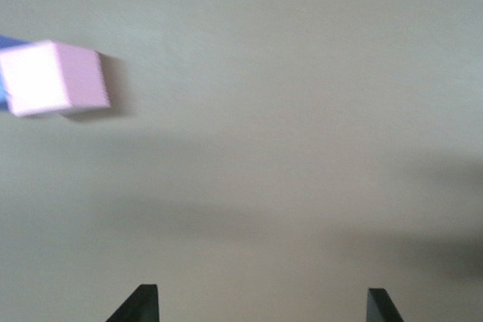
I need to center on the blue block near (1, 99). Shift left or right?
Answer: left
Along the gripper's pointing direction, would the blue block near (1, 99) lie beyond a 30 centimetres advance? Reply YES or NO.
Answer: NO
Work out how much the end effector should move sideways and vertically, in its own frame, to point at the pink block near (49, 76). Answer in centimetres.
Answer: You'd move 20.9 centimetres to the left and 13.6 centimetres up.
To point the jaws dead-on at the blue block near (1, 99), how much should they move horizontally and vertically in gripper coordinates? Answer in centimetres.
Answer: The sideways and vertical offset from the gripper's axis to the blue block near (1, 99) is 26.4 centimetres to the left and 11.6 centimetres up.
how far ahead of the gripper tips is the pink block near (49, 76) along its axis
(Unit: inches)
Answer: The pink block near (49, 76) is 6.9 inches ahead.
